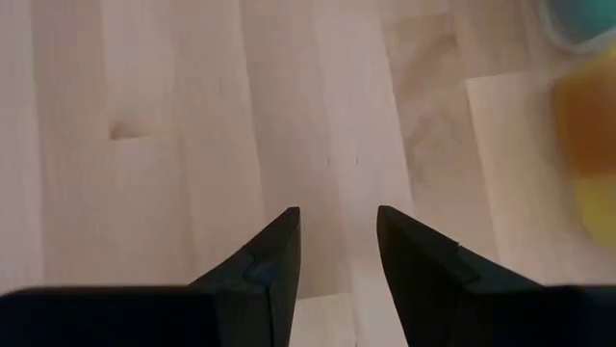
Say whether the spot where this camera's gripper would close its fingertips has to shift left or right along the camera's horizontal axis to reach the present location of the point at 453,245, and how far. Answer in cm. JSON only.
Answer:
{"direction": "right", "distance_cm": 2.5}

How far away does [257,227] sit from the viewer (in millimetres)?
194

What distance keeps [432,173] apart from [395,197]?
2.8 cm

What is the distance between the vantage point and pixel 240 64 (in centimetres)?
20.4

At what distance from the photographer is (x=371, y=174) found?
19.6cm

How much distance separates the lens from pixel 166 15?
208mm

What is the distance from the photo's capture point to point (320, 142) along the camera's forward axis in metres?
0.199

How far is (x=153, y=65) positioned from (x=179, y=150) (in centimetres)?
6.0

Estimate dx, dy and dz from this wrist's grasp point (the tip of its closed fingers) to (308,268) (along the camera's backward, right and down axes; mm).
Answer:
(-82, -10, 39)

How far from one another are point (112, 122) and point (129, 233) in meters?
0.072

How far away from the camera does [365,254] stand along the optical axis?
19.1cm

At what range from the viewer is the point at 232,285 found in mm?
58

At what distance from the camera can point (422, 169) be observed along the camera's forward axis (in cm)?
19.7

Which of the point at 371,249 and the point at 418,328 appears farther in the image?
the point at 371,249

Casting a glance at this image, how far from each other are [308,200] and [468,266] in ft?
0.437

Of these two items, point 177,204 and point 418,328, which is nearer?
point 418,328

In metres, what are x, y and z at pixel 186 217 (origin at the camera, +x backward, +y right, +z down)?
(-0.195, -0.075, 0.027)

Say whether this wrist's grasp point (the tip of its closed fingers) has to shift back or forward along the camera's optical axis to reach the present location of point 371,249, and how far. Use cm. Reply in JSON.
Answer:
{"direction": "forward", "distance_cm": 8.3}

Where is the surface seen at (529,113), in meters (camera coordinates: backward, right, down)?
(-0.200, 0.143, -0.039)

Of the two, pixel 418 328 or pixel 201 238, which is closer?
pixel 418 328

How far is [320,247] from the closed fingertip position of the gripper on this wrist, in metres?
0.087

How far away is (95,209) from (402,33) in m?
0.228

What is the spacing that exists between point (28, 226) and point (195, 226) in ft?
0.350

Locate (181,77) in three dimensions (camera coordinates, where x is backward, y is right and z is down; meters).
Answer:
(-0.203, -0.082, -0.063)

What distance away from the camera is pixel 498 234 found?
19.2cm
